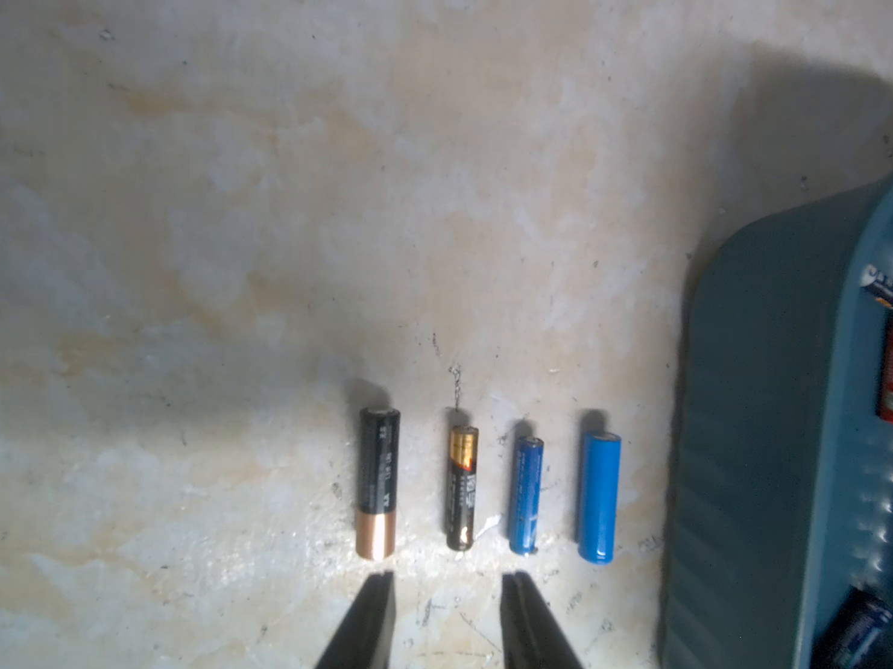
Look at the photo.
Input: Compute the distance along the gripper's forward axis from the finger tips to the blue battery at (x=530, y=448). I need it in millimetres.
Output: Around 60 millimetres forward.
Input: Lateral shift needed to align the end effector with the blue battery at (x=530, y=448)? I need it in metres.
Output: That's 0.026 metres right.
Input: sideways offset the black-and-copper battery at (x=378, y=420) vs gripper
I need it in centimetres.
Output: Maybe 2.7 centimetres left.
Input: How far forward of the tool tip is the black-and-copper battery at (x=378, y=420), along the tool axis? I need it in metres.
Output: Looks like 0.049 metres.
